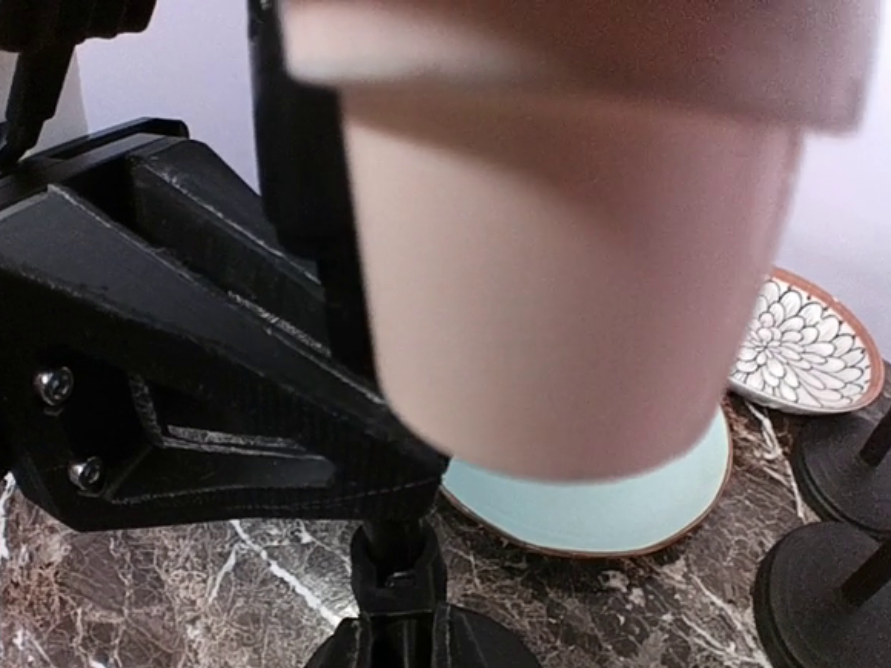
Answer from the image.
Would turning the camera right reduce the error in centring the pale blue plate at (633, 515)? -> yes
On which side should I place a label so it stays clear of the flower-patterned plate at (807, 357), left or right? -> left
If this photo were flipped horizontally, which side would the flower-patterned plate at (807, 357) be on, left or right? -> left
